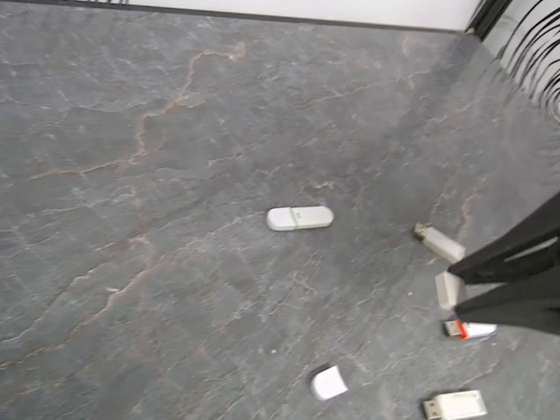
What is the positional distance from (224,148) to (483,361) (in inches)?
11.01

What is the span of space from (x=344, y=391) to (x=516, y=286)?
0.436 ft

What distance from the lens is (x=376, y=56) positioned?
0.567 meters

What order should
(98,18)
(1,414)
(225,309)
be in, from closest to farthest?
(1,414)
(225,309)
(98,18)

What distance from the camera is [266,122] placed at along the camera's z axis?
41.2 centimetres

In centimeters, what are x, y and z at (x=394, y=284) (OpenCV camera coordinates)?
(9.9, 6.0, 34.5)

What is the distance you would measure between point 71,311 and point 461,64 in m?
0.631

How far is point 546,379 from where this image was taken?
1.105 ft

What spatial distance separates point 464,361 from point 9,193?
34.7 cm

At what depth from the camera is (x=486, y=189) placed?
0.479m

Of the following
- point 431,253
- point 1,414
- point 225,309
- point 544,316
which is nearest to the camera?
point 544,316

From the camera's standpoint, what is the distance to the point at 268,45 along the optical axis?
49.0 cm

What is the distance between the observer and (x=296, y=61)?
491 mm

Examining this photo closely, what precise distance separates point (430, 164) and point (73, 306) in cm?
37.4

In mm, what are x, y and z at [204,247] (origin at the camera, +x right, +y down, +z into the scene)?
(-53, 27, 308)

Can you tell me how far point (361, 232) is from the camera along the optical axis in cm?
37.0

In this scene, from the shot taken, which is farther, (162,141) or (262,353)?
(162,141)

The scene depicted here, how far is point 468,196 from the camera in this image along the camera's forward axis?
0.458 metres

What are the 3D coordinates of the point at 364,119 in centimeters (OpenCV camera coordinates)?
(9.7, -9.2, 47.3)

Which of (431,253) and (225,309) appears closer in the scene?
(225,309)

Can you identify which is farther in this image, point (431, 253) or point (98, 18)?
point (98, 18)

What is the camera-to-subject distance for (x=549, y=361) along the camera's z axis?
0.350 meters

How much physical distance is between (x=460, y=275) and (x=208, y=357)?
0.160 meters
